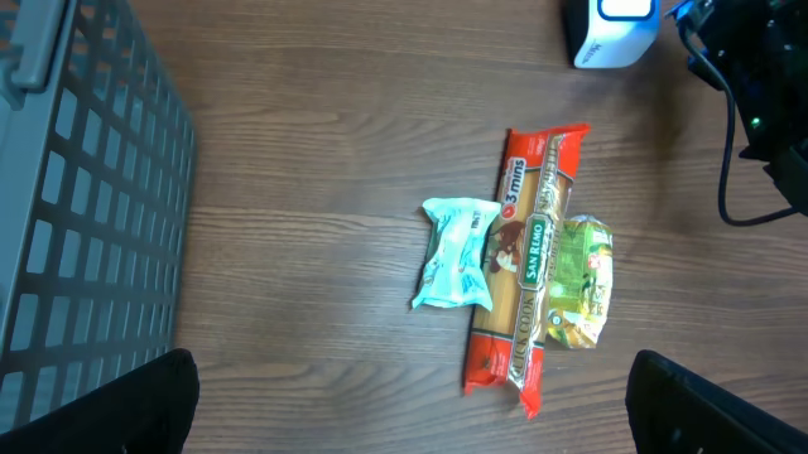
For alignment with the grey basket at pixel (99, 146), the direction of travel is left.
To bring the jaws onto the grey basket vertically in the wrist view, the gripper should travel 0.005 m up.
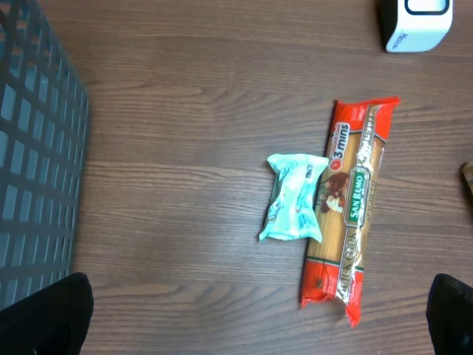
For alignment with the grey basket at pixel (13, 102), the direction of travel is left.
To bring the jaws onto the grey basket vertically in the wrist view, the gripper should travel 0.015 m up.
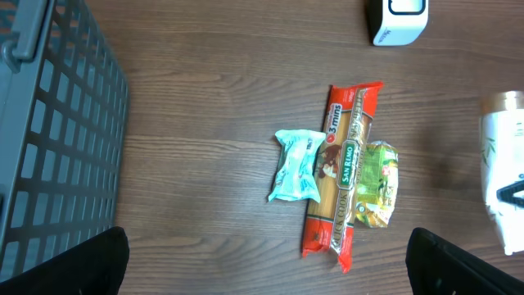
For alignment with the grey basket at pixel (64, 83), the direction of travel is left.
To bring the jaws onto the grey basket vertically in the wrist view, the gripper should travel 0.017 m up.
